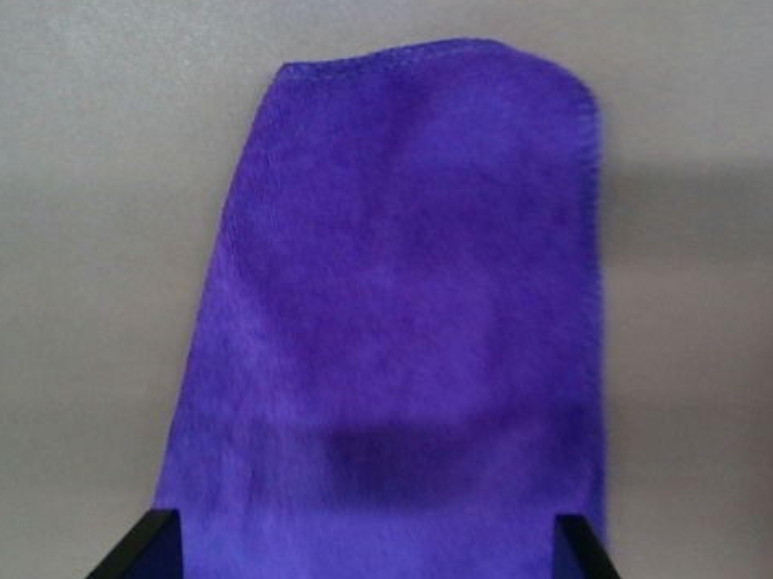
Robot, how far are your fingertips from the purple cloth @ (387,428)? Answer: About 2.2 inches
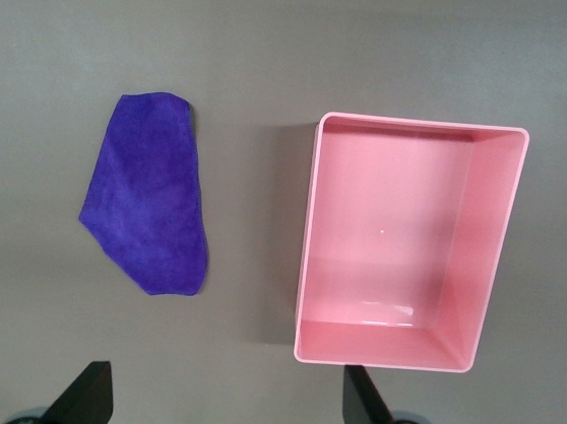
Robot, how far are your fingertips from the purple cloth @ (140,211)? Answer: About 17.1 inches
